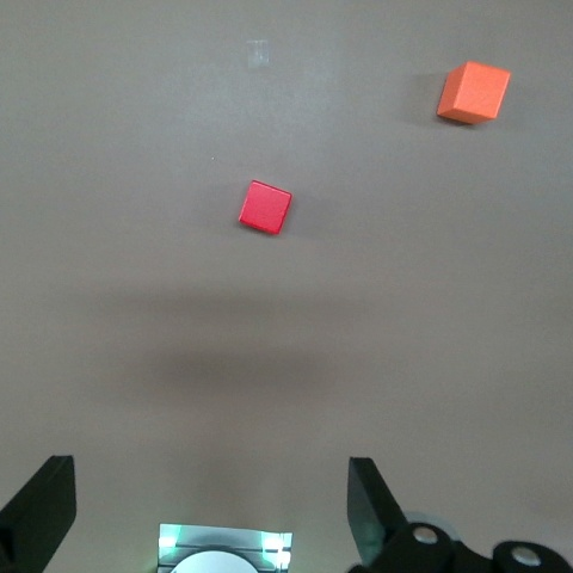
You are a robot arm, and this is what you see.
Q: Please state the horizontal and vertical adjustment that aligns the gripper's axis with the red block at (266, 203). Give it in mm.
A: 38 right, then 132 up
Q: Depth estimate for the red block at (266, 203), please. Give it in mm. Number only.
A: 544
